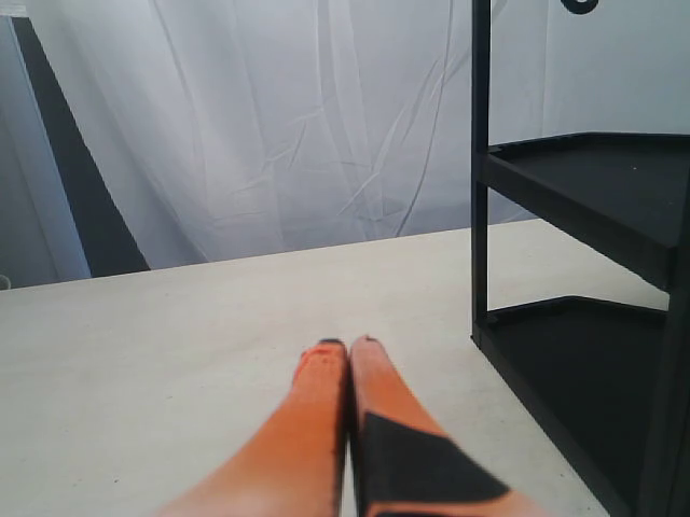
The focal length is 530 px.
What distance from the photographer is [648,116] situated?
2.661ft

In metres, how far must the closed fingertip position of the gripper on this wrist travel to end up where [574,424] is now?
0.313

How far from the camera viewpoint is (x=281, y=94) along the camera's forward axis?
74.8cm

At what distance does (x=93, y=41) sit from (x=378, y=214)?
18.22 inches

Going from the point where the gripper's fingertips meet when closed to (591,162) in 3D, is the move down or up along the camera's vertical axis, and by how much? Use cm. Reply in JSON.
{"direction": "up", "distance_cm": 8.2}

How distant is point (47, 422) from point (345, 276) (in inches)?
13.20

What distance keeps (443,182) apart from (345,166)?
15.5cm

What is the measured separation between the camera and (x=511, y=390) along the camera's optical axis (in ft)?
1.420

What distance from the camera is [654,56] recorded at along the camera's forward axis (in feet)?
2.529

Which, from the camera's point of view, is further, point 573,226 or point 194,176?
point 194,176

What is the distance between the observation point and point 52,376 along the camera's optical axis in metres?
0.506

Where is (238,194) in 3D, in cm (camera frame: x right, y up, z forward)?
(-15.7, 6.1, 80.2)

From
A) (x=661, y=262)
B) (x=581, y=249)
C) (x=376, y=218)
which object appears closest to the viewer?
(x=661, y=262)

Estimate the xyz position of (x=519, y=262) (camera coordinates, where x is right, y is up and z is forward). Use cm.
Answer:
(21.2, -3.3, 64.2)

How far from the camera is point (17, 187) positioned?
78.4 cm

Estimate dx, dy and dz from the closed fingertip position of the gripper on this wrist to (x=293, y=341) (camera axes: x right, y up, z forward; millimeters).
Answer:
(-50, -74, 403)

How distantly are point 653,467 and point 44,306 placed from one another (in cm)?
63.6

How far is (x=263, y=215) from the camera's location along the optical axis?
0.819 meters

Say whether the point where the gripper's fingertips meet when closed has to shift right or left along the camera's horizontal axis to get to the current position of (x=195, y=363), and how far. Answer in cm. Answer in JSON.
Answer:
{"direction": "left", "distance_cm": 14.1}

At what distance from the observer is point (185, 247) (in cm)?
83.3

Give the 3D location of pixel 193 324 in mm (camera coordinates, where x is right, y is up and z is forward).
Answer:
(-160, -97, 570)

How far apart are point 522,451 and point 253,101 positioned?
0.564m

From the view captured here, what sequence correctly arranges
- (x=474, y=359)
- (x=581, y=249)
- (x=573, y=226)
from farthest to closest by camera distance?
(x=581, y=249) > (x=474, y=359) > (x=573, y=226)

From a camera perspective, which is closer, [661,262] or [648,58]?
[661,262]

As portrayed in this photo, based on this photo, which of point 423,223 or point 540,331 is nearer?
point 540,331

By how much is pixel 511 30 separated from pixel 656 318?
0.442m

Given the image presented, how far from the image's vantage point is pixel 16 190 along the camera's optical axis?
30.89 inches
